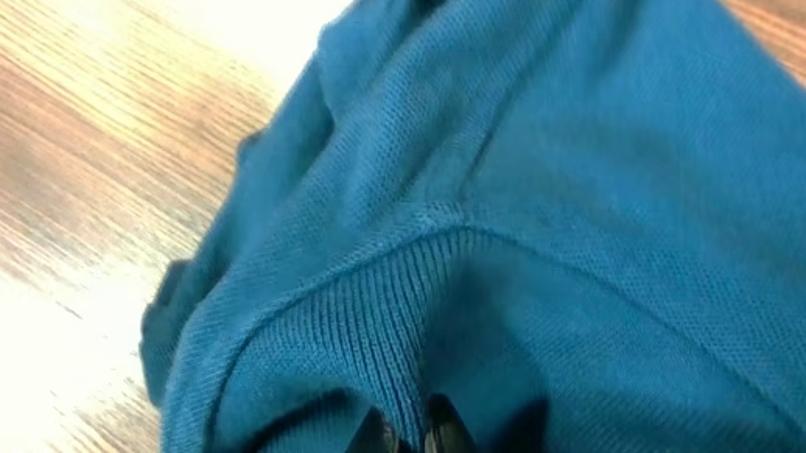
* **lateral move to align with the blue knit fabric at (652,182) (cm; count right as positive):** +7
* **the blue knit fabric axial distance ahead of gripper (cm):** 7
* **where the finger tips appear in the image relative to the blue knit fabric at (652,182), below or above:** below
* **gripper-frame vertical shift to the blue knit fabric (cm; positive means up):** +2
